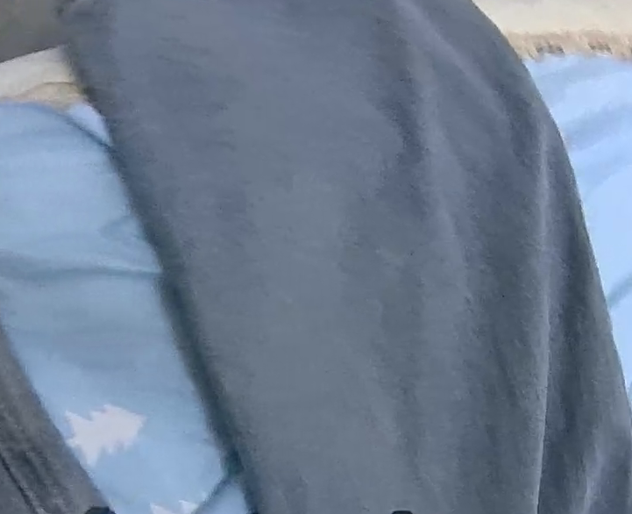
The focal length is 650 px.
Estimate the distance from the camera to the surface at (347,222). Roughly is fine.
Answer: 27 centimeters
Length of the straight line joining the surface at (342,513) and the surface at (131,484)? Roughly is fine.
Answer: 8 centimeters
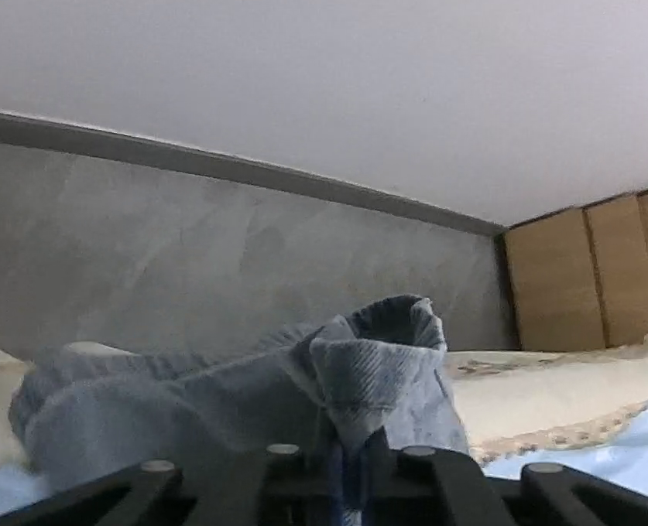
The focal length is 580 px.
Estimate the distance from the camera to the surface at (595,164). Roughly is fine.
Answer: 106 centimeters
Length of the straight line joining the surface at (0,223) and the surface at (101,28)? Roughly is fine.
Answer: 28 centimeters
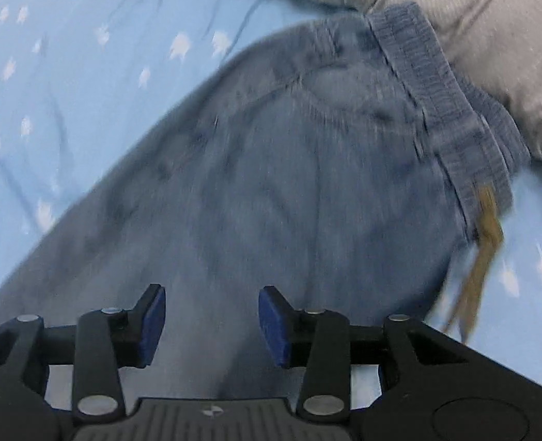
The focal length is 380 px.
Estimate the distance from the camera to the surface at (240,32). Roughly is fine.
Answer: 36 centimeters
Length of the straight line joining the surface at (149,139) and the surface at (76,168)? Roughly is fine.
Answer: 10 centimeters
